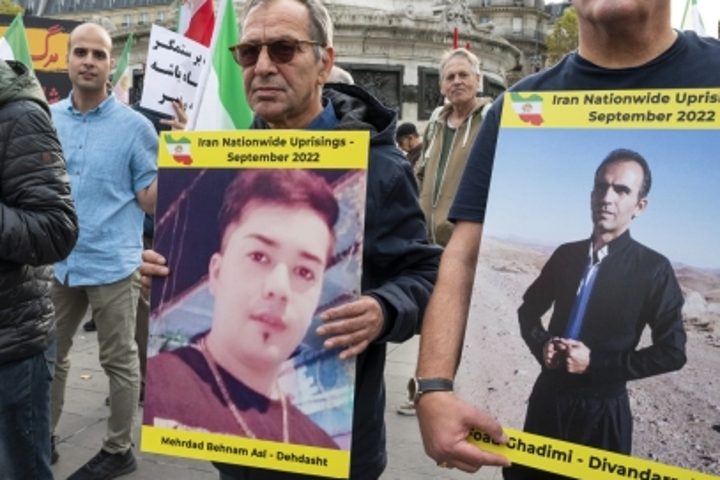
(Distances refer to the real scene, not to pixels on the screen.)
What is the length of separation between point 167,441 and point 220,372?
0.72 feet

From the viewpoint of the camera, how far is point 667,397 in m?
1.36

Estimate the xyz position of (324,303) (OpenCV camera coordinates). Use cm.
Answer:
(-8, 14, 157)

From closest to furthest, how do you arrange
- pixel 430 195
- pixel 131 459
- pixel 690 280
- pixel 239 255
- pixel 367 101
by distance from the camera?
pixel 690 280
pixel 239 255
pixel 367 101
pixel 131 459
pixel 430 195

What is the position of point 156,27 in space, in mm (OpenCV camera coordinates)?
(-1432, -1492, 5115)

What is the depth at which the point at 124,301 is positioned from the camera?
3.90 meters

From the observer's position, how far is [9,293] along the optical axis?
85.7 inches

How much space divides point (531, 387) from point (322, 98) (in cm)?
96

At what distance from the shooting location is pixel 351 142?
156 cm

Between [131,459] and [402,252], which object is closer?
[402,252]

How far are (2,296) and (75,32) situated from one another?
224cm

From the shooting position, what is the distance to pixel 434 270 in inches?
74.8

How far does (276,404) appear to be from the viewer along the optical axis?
1.60 meters

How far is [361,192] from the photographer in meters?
1.57

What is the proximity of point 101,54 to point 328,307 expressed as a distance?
9.38 feet

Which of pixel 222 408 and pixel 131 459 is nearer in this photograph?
pixel 222 408

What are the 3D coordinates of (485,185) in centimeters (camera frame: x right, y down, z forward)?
(29, -13, 173)

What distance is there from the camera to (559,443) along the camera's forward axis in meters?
1.44

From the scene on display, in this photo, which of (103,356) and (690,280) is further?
(103,356)

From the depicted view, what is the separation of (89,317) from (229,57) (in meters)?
4.83

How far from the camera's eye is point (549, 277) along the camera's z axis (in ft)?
4.81

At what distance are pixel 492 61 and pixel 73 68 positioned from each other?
655 inches

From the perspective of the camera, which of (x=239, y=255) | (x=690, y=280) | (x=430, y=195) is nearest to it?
(x=690, y=280)
